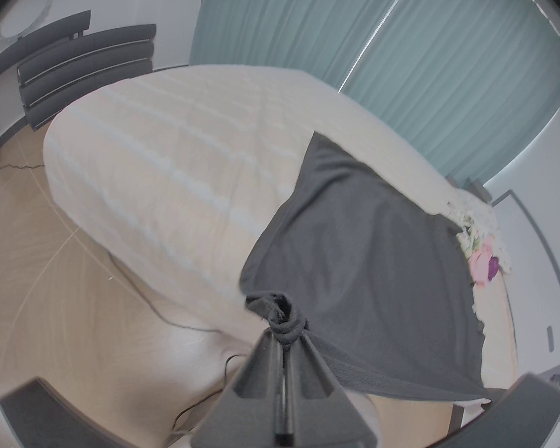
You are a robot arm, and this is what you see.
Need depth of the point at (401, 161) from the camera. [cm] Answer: approx. 60.3 cm
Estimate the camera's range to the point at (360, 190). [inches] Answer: approx. 11.7 in
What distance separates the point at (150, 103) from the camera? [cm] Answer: approx. 24.4 cm
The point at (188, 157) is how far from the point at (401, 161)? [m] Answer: approx. 0.735 m
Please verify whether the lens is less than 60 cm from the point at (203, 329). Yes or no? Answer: yes
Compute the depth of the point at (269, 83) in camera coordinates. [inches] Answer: approx. 20.7 in
